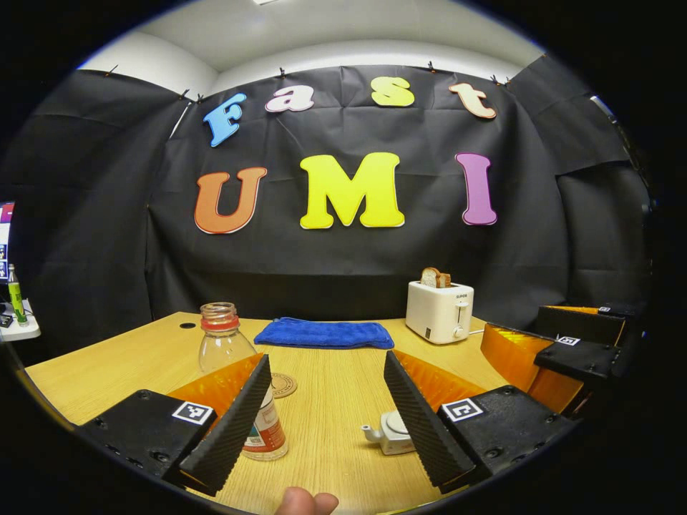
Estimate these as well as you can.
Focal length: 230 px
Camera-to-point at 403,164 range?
That's 27.9 in.

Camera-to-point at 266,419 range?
That's 5.7 in.

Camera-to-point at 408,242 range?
That's 27.2 in.

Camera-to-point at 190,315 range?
That's 26.7 in.

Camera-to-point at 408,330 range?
That's 23.6 in.

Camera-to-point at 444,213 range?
That's 27.1 in.

